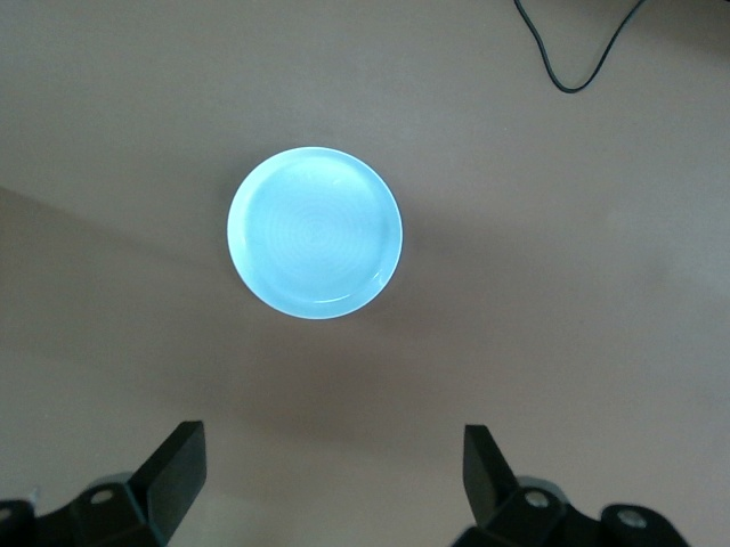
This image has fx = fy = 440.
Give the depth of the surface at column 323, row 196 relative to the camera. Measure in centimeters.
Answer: roughly 47.0 cm
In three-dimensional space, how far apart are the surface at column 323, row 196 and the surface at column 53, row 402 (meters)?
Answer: roughly 0.417 m
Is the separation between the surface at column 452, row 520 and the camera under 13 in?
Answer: no
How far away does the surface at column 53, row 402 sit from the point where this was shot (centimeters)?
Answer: roughly 53.2 cm
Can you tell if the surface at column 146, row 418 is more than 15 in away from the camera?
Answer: yes
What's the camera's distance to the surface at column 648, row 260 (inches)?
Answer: roughly 19.5 in
